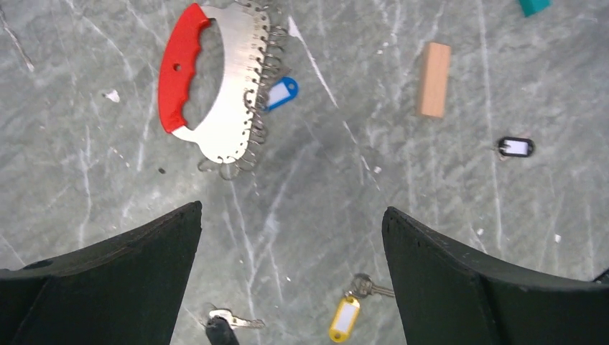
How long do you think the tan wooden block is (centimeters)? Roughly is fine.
7cm
